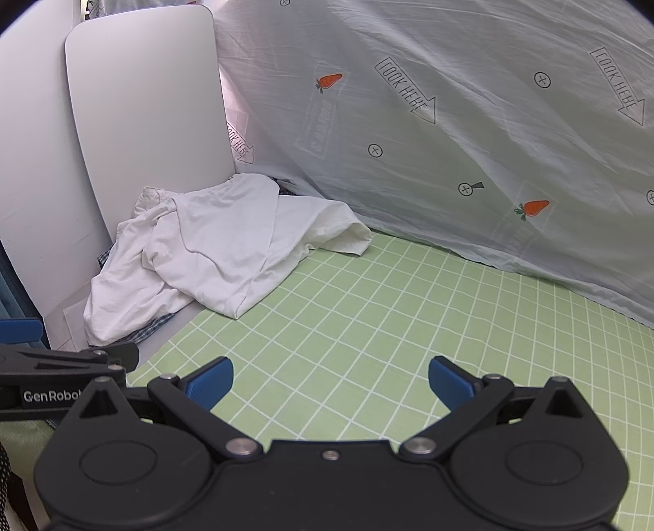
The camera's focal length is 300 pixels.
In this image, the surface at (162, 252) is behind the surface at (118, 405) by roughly 42 cm.
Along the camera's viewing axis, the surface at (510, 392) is 7 cm out.
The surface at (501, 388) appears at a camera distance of 8 cm.
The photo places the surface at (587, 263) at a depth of 46 cm.
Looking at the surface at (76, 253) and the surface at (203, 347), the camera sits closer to the surface at (203, 347).
